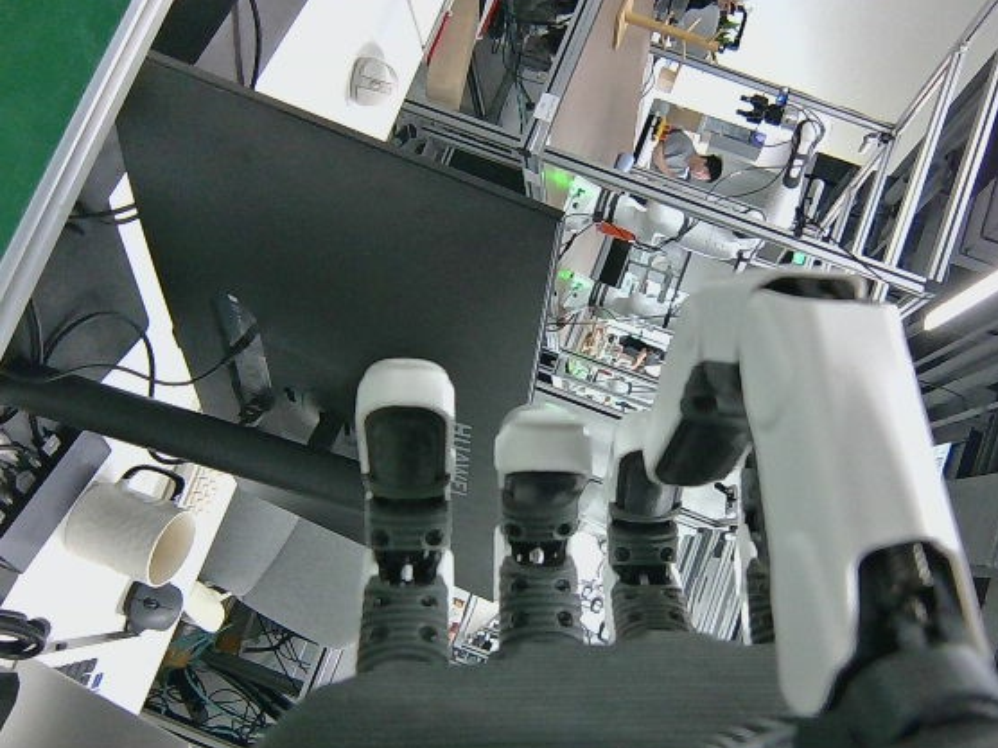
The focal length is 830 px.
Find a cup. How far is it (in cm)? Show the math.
Location: (126, 530)
Opposite edges: (83, 495), (193, 544)
Apparent span = √((193 - 83)² + (544 - 495)²) = 120 px
Physical span ≈ 12.0 cm
Depth = focal length × physical span / apparent span = 830 × 12.0 / 120 = 83.0 cm
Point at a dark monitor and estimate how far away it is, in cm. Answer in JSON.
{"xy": [361, 252], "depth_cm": 55.6}
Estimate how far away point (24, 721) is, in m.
0.773
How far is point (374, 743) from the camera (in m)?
0.159
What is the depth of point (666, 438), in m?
0.158
